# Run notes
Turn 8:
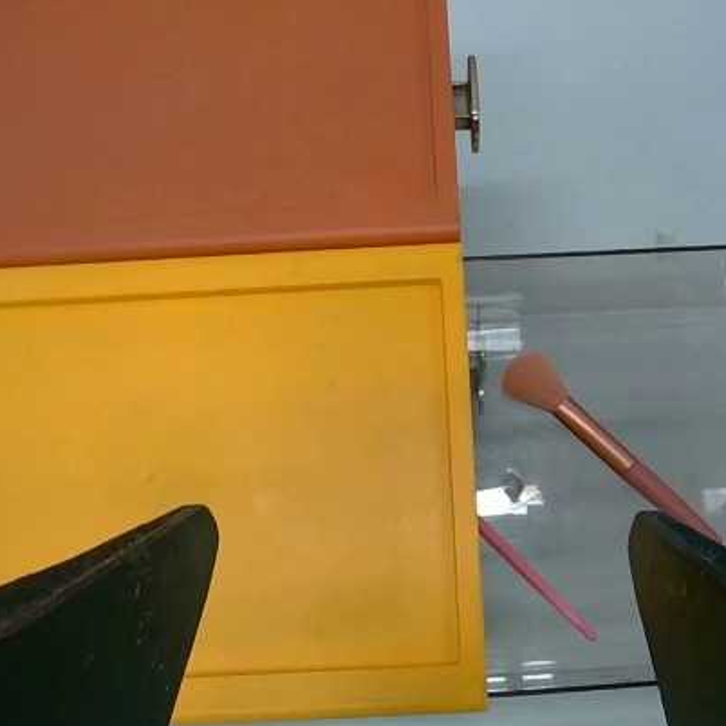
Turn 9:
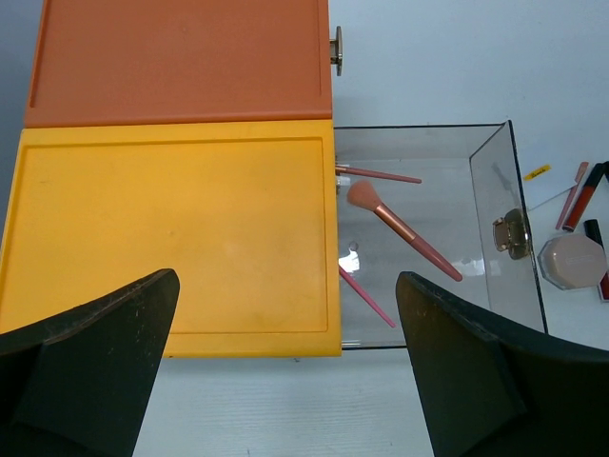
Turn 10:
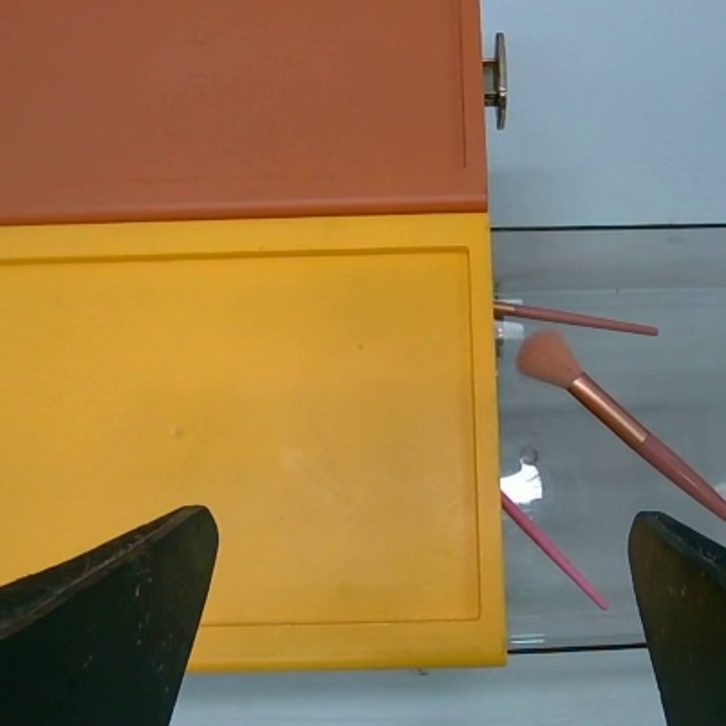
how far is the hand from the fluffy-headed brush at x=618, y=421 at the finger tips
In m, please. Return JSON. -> {"value_m": 0.177}
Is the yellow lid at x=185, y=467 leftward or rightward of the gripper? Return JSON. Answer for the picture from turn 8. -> {"value": "left"}
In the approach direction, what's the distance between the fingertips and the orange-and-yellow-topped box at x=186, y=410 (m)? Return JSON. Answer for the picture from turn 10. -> {"value_m": 0.086}
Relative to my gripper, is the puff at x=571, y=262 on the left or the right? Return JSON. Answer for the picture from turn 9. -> {"value": "right"}
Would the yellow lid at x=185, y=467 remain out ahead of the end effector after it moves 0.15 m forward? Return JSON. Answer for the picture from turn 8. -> {"value": false}
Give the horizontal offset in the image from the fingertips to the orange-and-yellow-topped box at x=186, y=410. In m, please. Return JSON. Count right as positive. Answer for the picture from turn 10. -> {"right_m": -0.088}
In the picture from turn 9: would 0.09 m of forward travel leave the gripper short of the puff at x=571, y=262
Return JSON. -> {"value": true}
